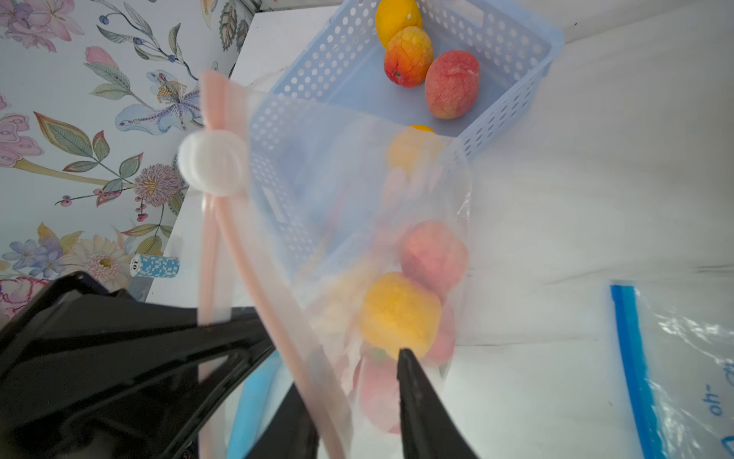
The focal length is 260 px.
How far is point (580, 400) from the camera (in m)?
0.229
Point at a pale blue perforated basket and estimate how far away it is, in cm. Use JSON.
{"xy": [335, 74], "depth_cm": 39.6}
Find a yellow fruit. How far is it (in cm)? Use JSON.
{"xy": [398, 16], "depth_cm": 32.5}
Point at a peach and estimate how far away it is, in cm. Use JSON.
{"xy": [452, 77], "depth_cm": 28.1}
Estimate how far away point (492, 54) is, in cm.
30.4
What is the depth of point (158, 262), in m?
0.495
